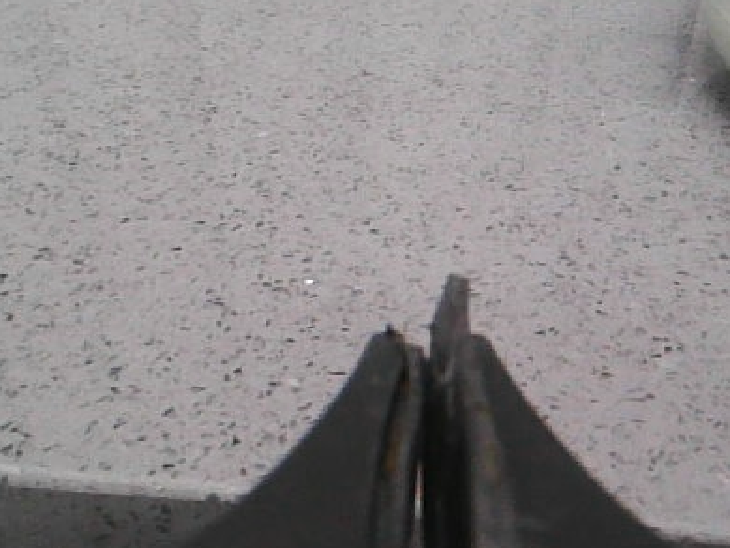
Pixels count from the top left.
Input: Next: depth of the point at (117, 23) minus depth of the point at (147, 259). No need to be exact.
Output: around 144 mm
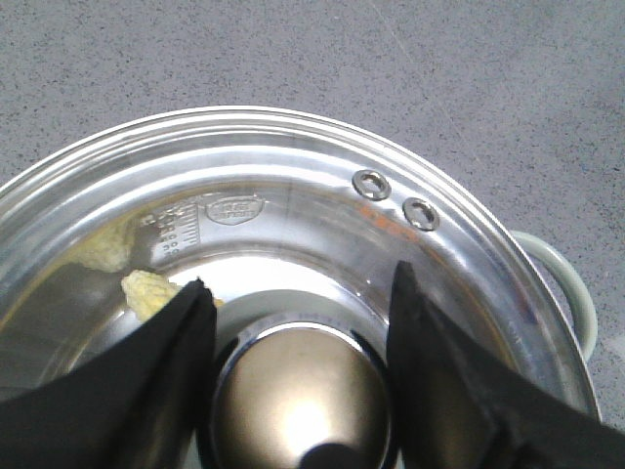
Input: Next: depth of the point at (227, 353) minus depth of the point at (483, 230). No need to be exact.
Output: around -101 mm
